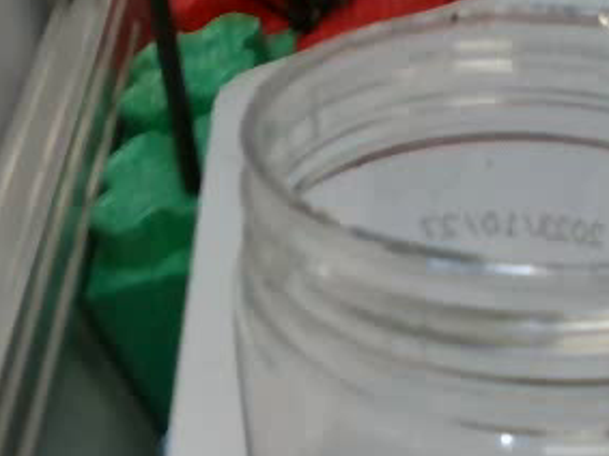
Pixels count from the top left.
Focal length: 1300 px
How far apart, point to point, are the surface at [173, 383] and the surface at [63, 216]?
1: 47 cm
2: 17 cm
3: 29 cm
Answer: 2: 17 cm
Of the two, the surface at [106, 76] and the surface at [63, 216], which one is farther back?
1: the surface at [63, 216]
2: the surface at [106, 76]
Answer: 2: the surface at [106, 76]
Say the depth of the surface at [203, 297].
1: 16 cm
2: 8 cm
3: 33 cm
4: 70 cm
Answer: 4: 70 cm
